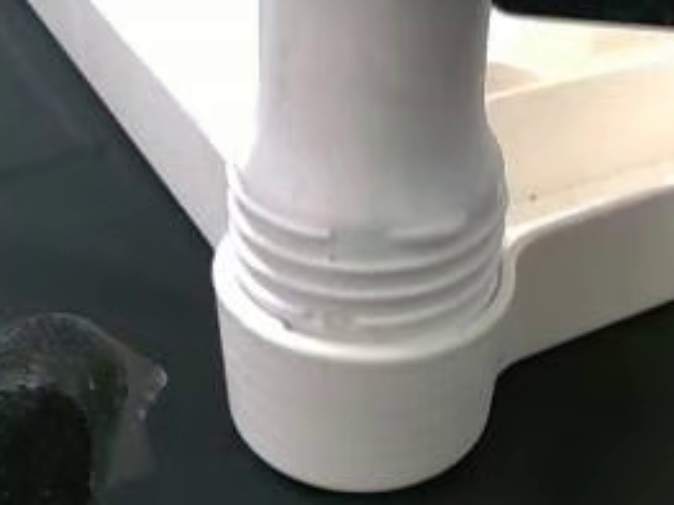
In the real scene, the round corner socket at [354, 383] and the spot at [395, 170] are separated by 4.1 centimeters, point to point.
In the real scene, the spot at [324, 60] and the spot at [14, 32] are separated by 26.2 centimeters, point to point.
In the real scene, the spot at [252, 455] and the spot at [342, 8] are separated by 10.8 centimeters, point to point.
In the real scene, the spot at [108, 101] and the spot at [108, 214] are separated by 5.6 centimeters, point to point.
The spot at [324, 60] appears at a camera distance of 15.5 centimeters.
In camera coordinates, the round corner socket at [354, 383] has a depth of 18.5 centimeters.
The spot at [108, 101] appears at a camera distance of 33.4 centimeters.
